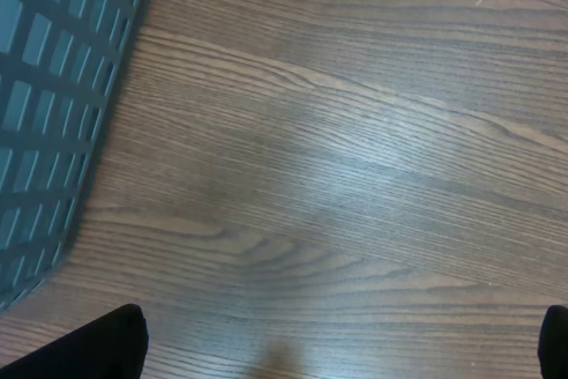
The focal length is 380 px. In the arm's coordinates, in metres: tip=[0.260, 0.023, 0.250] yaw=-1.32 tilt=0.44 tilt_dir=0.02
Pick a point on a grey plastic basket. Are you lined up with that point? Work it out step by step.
Grey plastic basket: pixel (52, 32)
Going straight down, the gripper lands at: (306, 223)
Gap right in the picture ≈ -0.141 m
Gap up in the picture ≈ 0.117 m
Picture right, in the arm's axes = (cos(yaw), sin(yaw)) = (cos(-1.32), sin(-1.32)) = (0.248, -0.969)
Picture up, in the arm's axes = (-sin(yaw), cos(yaw)) = (0.969, 0.248)
Move = gap right × picture right + gap up × picture up = -0.141 × (0.248, -0.969) + 0.117 × (0.969, 0.248) = (0.078, 0.166) m
Target = tip + move = (0.260, 0.023) + (0.078, 0.166) = (0.338, 0.189) m
Length of the move = √(0.078² + 0.166²) = 0.183 m
Lined up (within 0.02 m)? 0.183 ≥ 0.02, so no
